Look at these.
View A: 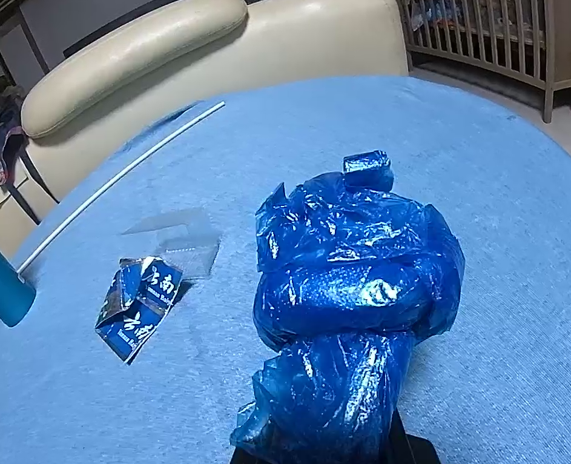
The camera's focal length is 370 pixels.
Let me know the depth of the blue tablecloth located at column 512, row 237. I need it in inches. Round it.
9

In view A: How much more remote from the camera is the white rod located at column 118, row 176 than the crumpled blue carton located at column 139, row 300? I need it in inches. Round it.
13

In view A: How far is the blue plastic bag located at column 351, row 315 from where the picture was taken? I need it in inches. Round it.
3

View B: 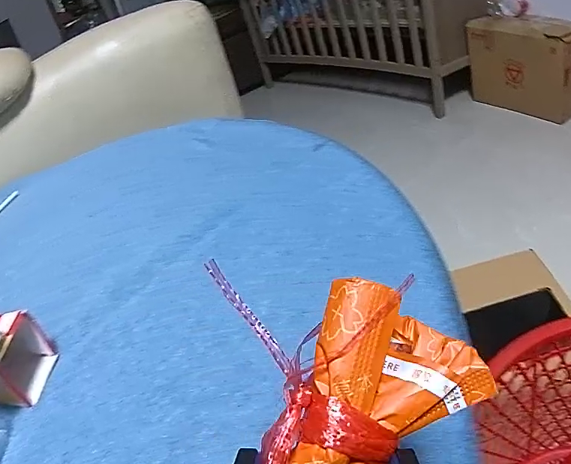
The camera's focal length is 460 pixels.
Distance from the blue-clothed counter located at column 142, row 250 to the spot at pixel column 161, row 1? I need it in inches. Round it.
182

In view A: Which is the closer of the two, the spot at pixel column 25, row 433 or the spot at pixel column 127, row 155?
spot at pixel column 25, row 433

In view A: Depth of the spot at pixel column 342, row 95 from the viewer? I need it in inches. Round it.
22

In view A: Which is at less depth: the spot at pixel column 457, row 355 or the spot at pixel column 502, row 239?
spot at pixel column 457, row 355

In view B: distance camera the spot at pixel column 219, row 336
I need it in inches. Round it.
11

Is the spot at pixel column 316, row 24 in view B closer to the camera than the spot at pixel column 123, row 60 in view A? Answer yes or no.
No

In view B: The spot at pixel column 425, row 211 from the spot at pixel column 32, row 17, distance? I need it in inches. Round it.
171

